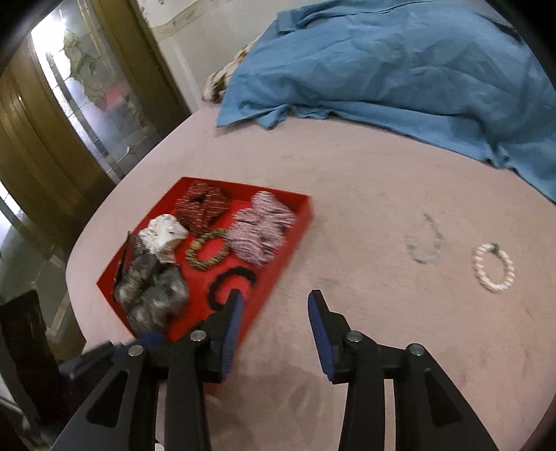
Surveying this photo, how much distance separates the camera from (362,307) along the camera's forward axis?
0.18 metres

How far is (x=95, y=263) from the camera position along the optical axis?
33.0cm

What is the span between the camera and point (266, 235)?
215 mm

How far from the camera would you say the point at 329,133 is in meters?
0.38

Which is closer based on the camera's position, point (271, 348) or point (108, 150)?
point (271, 348)

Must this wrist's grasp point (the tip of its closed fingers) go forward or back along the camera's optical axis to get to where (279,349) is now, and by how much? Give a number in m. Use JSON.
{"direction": "forward", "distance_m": 0.048}

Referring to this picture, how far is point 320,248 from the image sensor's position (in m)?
0.23

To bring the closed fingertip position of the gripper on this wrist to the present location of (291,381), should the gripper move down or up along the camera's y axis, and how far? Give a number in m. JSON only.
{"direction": "down", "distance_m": 0.087}

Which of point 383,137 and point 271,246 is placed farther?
point 383,137

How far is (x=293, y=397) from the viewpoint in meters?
0.15

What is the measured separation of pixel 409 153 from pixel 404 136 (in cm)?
6.6

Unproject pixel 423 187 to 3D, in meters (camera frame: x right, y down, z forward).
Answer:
(0.214, -0.075, 0.245)

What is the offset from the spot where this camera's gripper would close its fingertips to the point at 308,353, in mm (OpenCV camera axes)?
(30, 65, 40)

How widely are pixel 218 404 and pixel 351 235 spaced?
227 mm

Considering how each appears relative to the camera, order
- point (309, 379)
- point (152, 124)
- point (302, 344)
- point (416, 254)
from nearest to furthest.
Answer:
point (309, 379) < point (302, 344) < point (416, 254) < point (152, 124)

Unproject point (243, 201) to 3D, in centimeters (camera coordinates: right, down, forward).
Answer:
(-4.4, -5.5, 30.2)

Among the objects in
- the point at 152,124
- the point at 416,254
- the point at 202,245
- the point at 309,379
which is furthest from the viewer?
the point at 152,124

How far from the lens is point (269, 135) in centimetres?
42.4

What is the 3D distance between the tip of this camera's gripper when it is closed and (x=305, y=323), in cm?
7.7

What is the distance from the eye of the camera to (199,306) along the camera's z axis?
0.712 ft

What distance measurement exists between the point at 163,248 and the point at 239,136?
336 mm

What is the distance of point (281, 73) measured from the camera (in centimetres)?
40.0

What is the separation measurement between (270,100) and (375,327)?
534 mm

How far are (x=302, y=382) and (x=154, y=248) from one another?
231 millimetres

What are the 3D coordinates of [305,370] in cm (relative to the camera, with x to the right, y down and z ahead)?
(2.7, 11.4, 16.0)

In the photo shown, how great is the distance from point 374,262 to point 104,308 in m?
0.39
